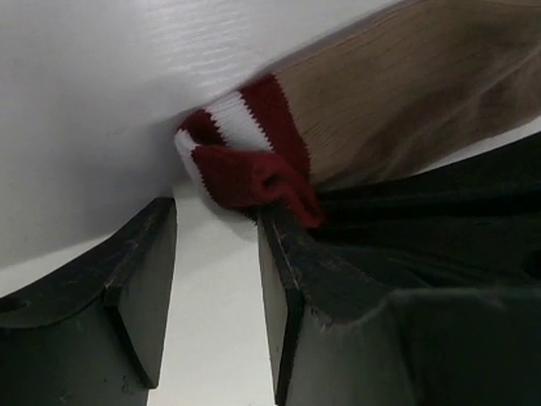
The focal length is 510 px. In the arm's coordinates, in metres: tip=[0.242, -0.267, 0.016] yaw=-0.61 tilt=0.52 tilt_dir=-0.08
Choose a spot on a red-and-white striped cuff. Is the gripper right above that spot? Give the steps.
Red-and-white striped cuff: at (241, 147)
Spot straight below the gripper: (215, 204)
Error right in the image: about 0.009 m
Error up in the image: about 0.016 m
Image right, in the arm's axes = (cos(yaw), sin(yaw)) = (cos(-0.61), sin(-0.61)) = (0.820, -0.573)
Image up, in the arm's axes = (-sin(yaw), cos(yaw)) = (0.573, 0.820)
Move = error right * image right + error up * image up = 0.009 * (0.820, -0.573) + 0.016 * (0.573, 0.820) = (0.017, 0.008) m
Goal = tip + move = (0.242, -0.267) + (0.017, 0.008) = (0.259, -0.259) m
Length of the move = sqrt(0.017^2 + 0.008^2) = 0.019 m
Lined up (within 0.02 m)? 0.019 < 0.02, so yes
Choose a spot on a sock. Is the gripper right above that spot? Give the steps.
Sock: at (444, 70)
Spot straight below the gripper: (215, 204)
Error right in the image: about 0.078 m
Error up in the image: about 0.026 m
Image right, in the arm's axes = (cos(yaw), sin(yaw)) = (cos(-0.61), sin(-0.61)) = (0.820, -0.573)
Image up, in the arm's axes = (-sin(yaw), cos(yaw)) = (0.573, 0.820)
Move = error right * image right + error up * image up = 0.078 * (0.820, -0.573) + 0.026 * (0.573, 0.820) = (0.079, -0.023) m
Goal = tip + move = (0.242, -0.267) + (0.079, -0.023) = (0.321, -0.290) m
Length of the move = sqrt(0.079^2 + (-0.023)^2) = 0.082 m
Lined up (within 0.02 m)? 0.082 >= 0.02, so no
